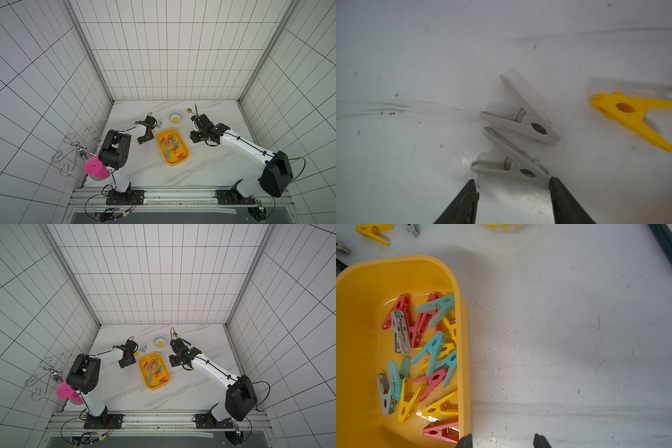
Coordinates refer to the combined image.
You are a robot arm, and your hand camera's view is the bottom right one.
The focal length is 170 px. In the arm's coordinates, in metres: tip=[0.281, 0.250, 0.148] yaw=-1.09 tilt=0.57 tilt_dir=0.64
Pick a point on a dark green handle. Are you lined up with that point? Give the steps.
Dark green handle: pixel (666, 239)
Where the gripper would land: (515, 400)
Error right in the image ≈ 0.190 m
Error up in the image ≈ 0.192 m
Image right, in the arm's axes = (cos(yaw), sin(yaw)) = (cos(-1.09), sin(-1.09)) = (0.462, -0.887)
Image up, in the arm's axes = (-sin(yaw), cos(yaw)) = (0.887, 0.462)
Move = error right × image right + error up × image up = 0.190 × (0.462, -0.887) + 0.192 × (0.887, 0.462) = (0.258, -0.080) m
Goal = tip + move = (0.281, 0.250) + (0.258, -0.080) = (0.539, 0.170) m
Length of the move = √(0.258² + (-0.080)²) = 0.270 m
Lined up (within 0.02 m)? 0.270 ≥ 0.02, so no
